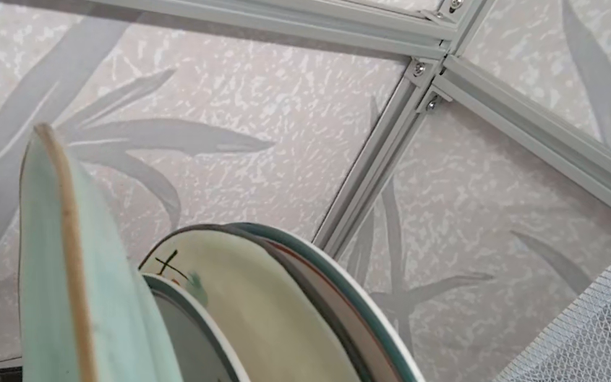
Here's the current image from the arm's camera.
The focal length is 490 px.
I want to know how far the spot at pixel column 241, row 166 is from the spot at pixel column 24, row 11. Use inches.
11 in.
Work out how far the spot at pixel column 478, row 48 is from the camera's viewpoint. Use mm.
577 mm.
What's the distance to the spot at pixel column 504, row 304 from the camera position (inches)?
22 in.
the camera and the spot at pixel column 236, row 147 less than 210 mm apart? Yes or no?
No.
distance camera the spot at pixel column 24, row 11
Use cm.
32 cm.
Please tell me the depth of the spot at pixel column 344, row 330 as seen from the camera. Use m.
0.12 m.
